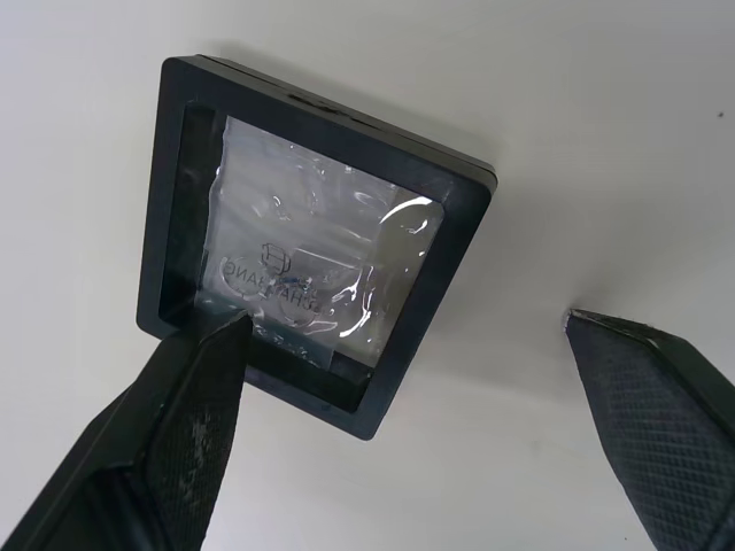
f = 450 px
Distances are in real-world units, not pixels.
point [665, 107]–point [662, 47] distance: 1cm
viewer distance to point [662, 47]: 8cm
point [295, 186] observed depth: 10cm
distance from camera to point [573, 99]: 8cm
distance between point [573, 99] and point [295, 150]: 5cm
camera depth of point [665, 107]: 8cm
